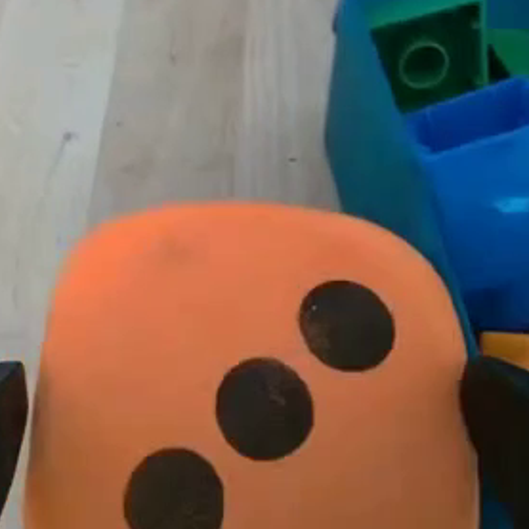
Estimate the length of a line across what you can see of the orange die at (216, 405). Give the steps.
Actual size ≈ 7.2 cm
Endpoints: (35, 405), (459, 405)
Size in pixels = 459 − 35 = 424 px
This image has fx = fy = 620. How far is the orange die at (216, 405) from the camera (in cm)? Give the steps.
Distance from the camera = focal length × actual size / size in pixels = 620 × 7.2 / 424 = 10.5 cm
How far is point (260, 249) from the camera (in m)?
0.113
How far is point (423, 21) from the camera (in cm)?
16.0
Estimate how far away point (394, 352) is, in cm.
10.7
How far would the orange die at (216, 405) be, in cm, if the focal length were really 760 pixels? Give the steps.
Distance from the camera = focal length × actual size / size in pixels = 760 × 7.2 / 424 = 12.9 cm
